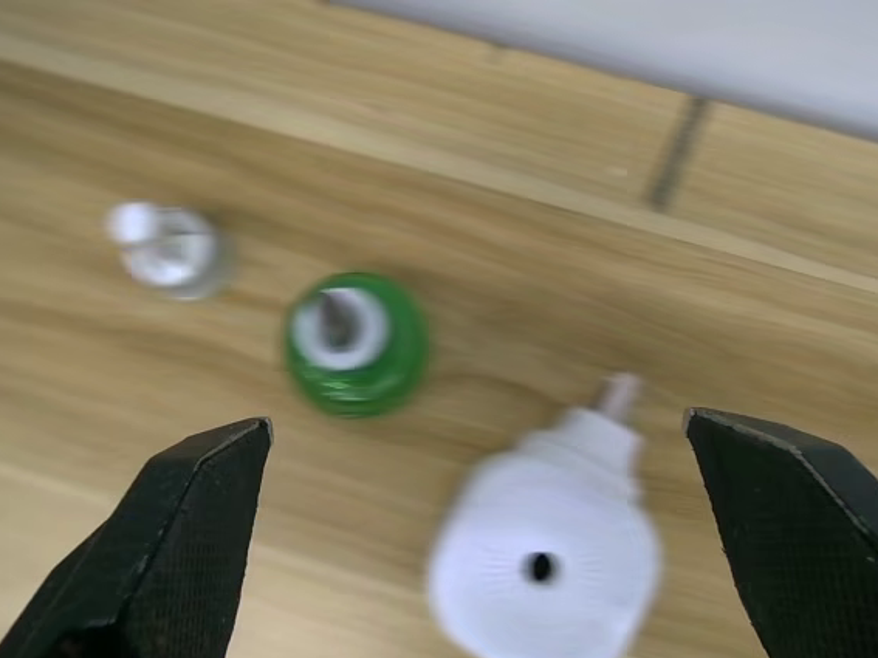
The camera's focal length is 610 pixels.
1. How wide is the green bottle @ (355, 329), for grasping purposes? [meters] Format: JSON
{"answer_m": 0.043}
